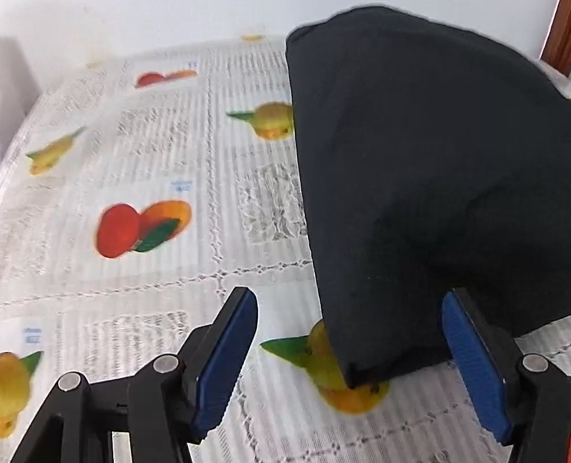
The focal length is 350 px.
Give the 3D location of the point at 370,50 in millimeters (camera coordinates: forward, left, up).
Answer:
(267, -68, 155)

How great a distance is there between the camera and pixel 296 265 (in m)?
0.223

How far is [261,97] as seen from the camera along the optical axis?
360 millimetres

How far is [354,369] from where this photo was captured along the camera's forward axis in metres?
0.154

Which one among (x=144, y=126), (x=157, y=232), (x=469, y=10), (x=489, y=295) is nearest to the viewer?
(x=489, y=295)

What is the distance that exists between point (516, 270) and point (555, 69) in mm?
618

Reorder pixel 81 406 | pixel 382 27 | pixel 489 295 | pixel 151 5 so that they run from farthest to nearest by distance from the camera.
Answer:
pixel 151 5 > pixel 382 27 > pixel 489 295 > pixel 81 406

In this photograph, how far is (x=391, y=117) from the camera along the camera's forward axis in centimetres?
20.7

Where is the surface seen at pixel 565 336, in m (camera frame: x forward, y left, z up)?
(0.173, -0.180, -0.077)

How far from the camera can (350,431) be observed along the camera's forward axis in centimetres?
15.5

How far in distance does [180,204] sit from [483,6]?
599 mm

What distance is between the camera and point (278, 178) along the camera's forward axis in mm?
276

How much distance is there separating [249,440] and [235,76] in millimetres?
376

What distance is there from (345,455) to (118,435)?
0.115m

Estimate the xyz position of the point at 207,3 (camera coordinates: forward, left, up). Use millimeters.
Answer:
(419, 125, 316)

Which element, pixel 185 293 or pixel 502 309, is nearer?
pixel 502 309

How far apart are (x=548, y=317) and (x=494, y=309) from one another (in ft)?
0.149

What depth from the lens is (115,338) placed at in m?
0.186

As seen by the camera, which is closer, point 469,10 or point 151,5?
point 151,5

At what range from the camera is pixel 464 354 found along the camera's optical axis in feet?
0.279

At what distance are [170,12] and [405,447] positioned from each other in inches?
21.56

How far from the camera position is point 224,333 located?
9.3 cm
